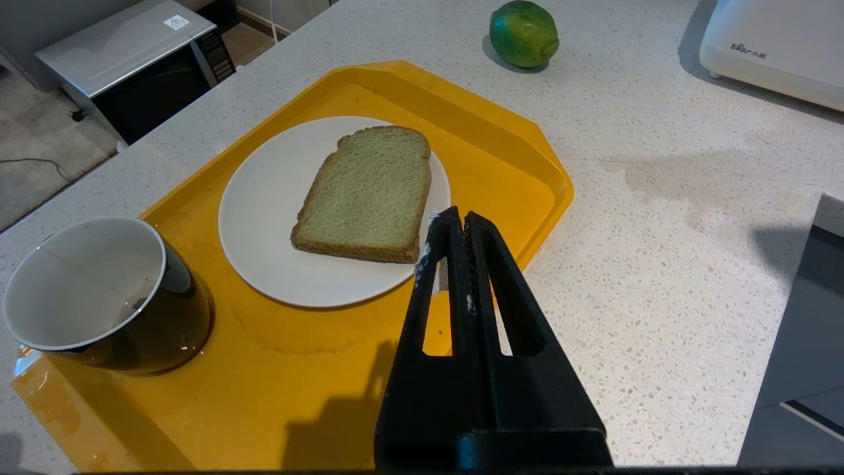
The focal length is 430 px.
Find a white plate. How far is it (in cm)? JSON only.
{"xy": [263, 218], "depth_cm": 37.5}
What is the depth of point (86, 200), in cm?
40.3
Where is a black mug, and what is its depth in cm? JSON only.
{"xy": [99, 297], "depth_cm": 29.8}
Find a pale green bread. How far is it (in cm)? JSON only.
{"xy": [366, 191], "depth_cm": 36.6}
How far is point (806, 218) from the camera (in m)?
0.386
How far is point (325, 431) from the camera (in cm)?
29.6
